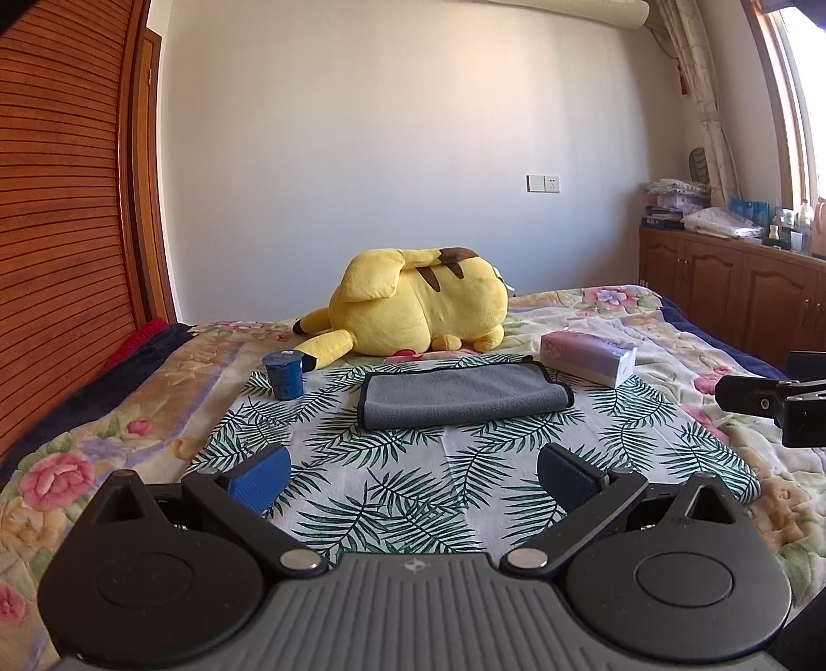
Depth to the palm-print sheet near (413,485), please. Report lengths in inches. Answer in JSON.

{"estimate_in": 14.9}

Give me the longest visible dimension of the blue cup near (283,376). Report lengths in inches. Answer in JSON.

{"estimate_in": 3.1}

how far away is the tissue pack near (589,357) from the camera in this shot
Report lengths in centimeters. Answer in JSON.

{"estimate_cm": 57.3}

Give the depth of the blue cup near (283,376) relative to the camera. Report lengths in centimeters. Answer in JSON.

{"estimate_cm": 56.2}

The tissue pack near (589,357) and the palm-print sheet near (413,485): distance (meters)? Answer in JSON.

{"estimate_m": 0.365}

